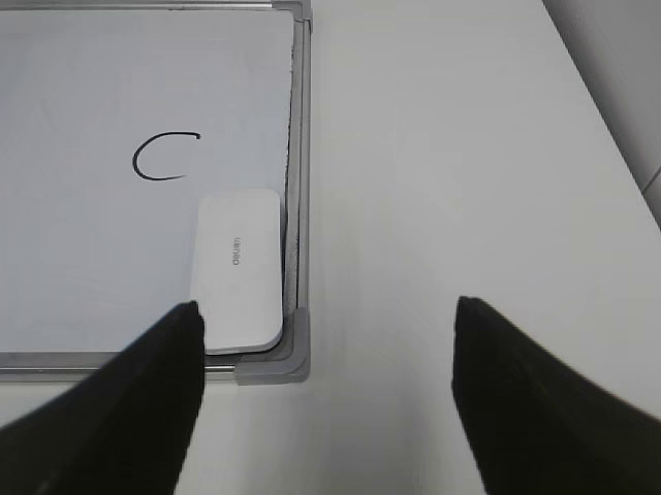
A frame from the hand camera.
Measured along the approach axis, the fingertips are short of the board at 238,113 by 38.4 centimetres.
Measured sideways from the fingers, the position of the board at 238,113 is 7.8 centimetres to the left.
